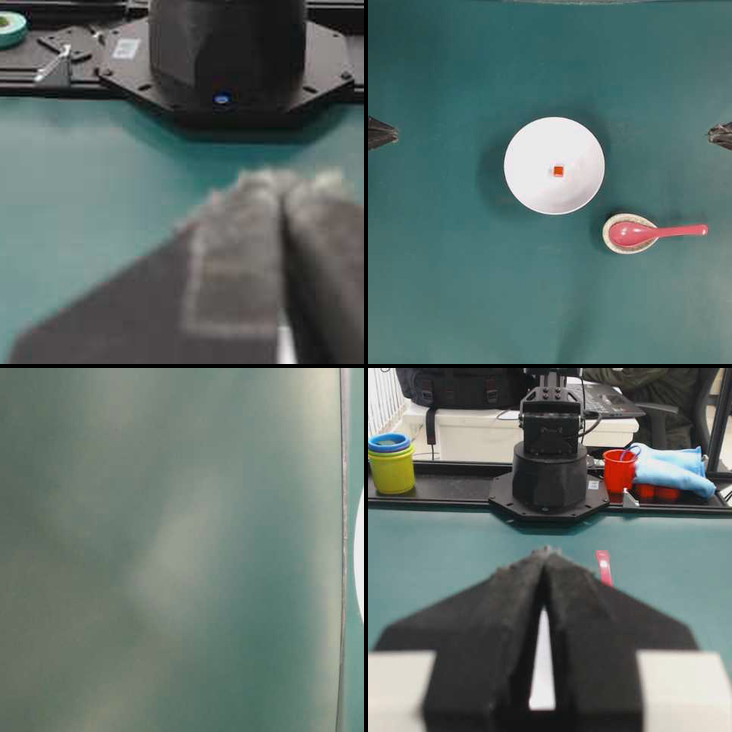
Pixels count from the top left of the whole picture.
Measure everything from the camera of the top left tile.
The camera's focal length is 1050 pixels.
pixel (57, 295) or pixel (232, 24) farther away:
pixel (232, 24)
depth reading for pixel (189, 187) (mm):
707
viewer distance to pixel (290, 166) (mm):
732
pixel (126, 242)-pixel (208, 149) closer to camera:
pixel (126, 242)
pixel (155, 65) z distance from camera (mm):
813
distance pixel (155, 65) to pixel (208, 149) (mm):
99
